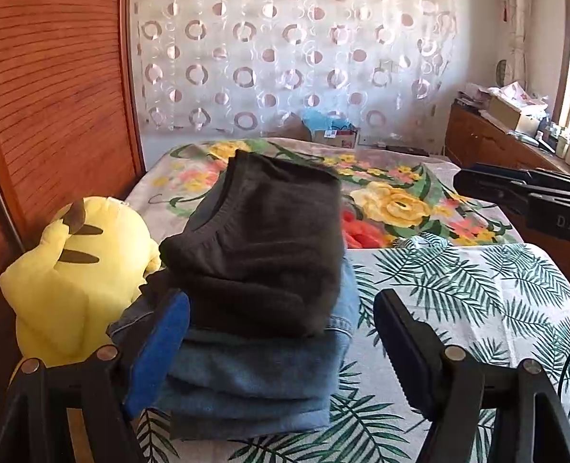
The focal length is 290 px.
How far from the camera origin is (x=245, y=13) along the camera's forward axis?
56.77 inches

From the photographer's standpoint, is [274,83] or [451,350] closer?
[451,350]

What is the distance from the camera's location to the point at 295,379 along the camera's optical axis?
0.558ft

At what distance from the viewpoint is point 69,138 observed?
608 millimetres

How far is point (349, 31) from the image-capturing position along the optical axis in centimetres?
152.6

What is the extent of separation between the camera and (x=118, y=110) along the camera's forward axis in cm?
84.9

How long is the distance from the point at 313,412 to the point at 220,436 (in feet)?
0.24

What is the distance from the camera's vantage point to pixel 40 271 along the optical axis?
0.33 metres

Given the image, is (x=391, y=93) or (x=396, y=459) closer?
(x=396, y=459)

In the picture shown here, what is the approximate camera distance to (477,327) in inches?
11.58

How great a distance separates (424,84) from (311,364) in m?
2.08

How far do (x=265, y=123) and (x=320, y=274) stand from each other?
184.1 centimetres

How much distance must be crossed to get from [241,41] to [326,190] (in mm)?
1731

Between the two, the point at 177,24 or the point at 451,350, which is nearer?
the point at 451,350

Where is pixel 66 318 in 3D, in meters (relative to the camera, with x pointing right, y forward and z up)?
(-0.309, 0.323, -0.128)

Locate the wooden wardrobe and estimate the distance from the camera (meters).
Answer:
(48,80), 0.470 meters

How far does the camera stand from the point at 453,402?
0.175 feet

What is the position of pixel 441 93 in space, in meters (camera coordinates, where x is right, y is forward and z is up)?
(1.111, 1.716, 0.963)
